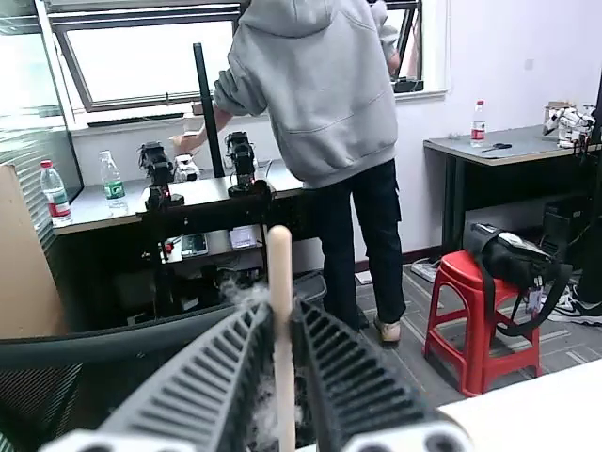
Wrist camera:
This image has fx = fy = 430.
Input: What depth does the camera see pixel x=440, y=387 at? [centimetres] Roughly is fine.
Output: Approximately 166 cm.
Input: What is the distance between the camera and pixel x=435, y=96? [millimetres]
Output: That's 2510 mm.
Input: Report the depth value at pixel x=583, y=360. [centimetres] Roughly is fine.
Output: Approximately 168 cm.
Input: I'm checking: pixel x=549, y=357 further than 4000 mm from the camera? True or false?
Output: False
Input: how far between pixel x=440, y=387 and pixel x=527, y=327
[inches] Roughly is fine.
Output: ~15 in
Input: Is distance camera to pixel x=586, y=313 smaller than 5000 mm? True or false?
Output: True
